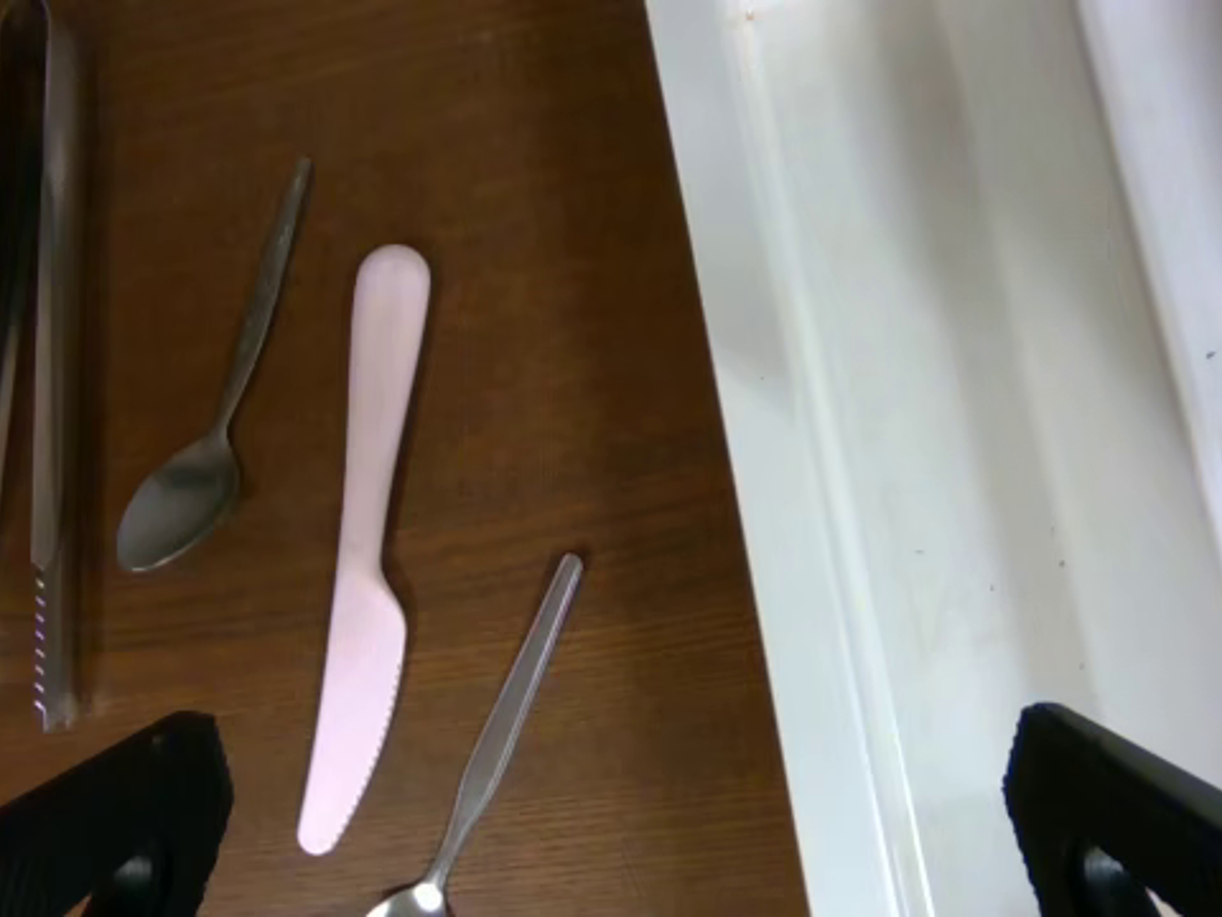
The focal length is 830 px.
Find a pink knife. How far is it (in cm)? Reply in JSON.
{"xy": [393, 281], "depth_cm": 24.6}
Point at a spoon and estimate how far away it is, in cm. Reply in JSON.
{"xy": [182, 500], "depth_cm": 25.4}
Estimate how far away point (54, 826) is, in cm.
6.8
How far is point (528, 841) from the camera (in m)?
0.225
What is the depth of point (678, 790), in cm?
22.0
